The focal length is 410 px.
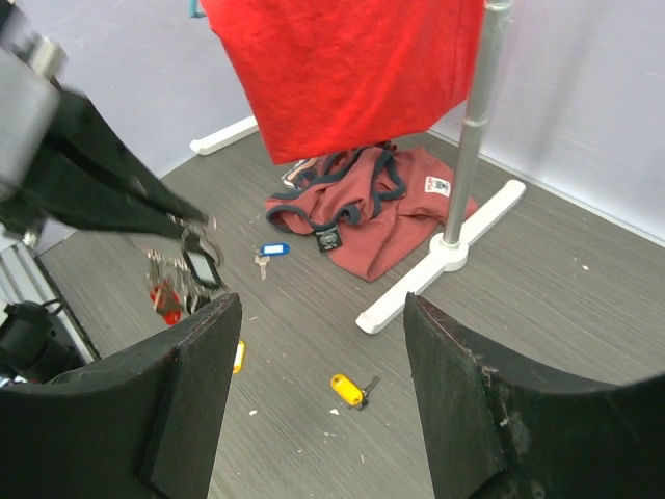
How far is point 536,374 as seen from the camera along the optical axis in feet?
0.244

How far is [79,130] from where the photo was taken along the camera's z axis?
0.175 metres

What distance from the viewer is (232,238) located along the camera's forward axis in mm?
711

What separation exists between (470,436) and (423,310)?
1.78 inches

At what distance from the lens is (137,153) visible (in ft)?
2.729

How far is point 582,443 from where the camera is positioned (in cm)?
5.2

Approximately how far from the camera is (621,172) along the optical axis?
23.92 inches

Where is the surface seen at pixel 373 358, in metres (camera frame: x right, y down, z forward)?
(0.063, 0.141, 0.554)

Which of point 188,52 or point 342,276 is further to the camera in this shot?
point 188,52

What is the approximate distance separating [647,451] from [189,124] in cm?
94.5

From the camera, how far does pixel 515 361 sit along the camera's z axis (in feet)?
0.276

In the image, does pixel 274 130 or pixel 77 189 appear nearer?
pixel 77 189

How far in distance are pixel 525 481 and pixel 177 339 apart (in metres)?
0.077

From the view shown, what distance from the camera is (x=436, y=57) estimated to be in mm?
520

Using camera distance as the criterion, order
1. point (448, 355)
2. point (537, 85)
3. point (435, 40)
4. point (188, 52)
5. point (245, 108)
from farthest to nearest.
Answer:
point (245, 108)
point (188, 52)
point (537, 85)
point (435, 40)
point (448, 355)

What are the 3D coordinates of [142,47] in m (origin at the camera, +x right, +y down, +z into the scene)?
(-0.334, -0.375, 0.733)

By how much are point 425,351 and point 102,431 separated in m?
0.085

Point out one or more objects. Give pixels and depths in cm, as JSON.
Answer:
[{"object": "yellow key", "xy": [348, 390], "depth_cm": 52.7}]
